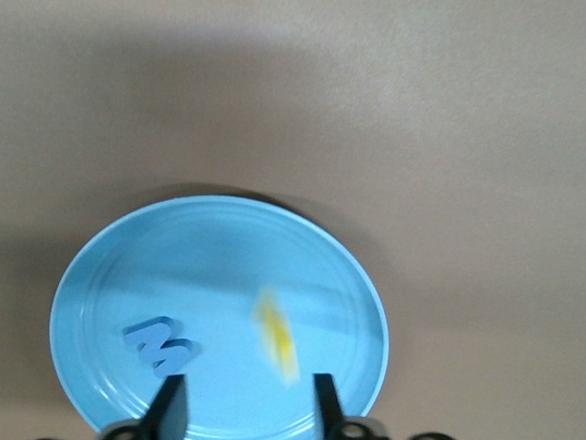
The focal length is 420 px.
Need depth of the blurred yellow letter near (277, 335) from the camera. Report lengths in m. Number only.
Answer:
0.265
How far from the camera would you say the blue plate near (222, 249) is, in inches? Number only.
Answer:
9.6
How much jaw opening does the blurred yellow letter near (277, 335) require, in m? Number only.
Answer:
0.019
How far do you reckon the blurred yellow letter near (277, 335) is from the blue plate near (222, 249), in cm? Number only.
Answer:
6.7
